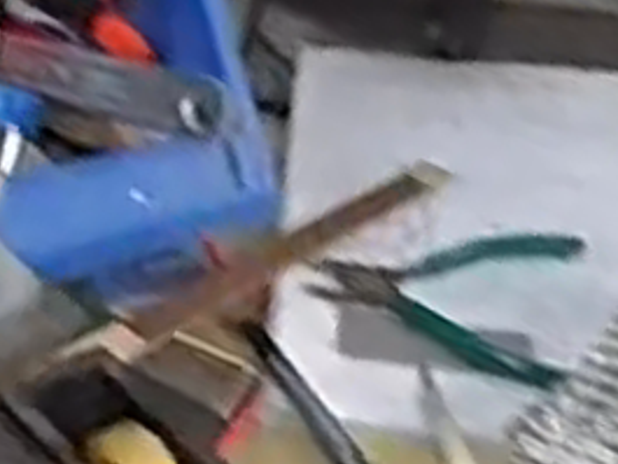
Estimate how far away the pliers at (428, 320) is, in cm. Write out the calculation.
Edge pixels: (310, 290), (584, 243)
True size across the line of sight ≈ 12.2 cm
Size in the image = √((584 − 310)² + (290 − 243)²) = 278 px
Focal length ≈ 1550 px
Depth = focal length × true size ÷ size in the image = 1550 × 12.2 ÷ 278 = 68.0 cm
